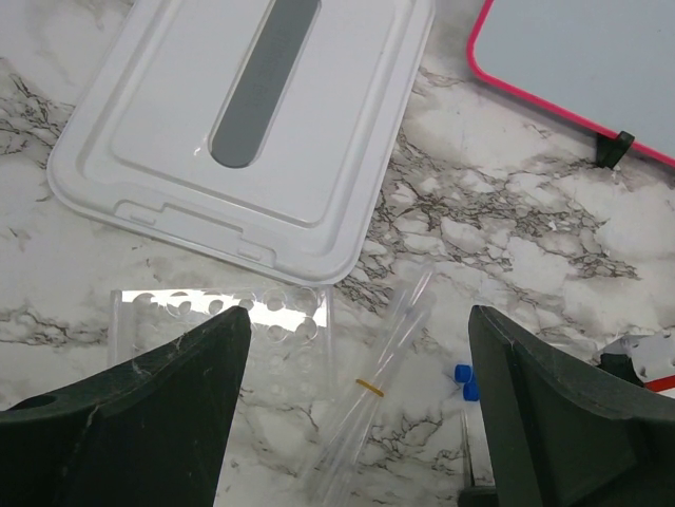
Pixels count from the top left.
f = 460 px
What is the distance between the camera and the point at x=565, y=24? Round it. Tell me briefly.
=> The point at x=565, y=24 has a depth from the camera of 13in.
What is the distance between the camera and the point at x=569, y=312? Round it. Tell me briefly.
=> The point at x=569, y=312 has a depth from the camera of 14in.
What is the distance between the camera and the point at x=243, y=76? Round it. Tell me briefly.
=> The point at x=243, y=76 has a depth from the camera of 14in.
What is the distance between the camera and the point at x=247, y=195? Round it. Tell me briefly.
=> The point at x=247, y=195 has a depth from the camera of 13in.
